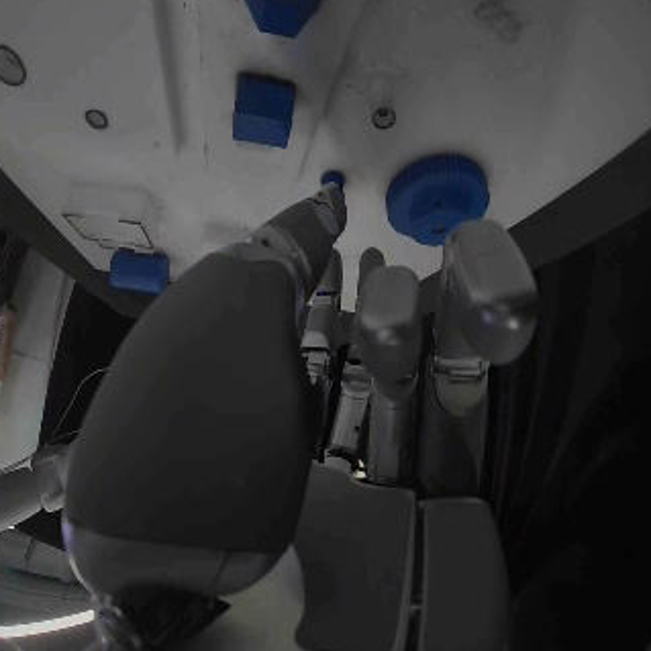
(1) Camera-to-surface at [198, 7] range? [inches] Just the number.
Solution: 2.2
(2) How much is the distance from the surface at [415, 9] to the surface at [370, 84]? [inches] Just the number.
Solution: 1.2
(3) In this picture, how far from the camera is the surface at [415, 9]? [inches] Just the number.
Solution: 2.6
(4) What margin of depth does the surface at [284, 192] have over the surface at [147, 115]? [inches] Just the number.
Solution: 2.6
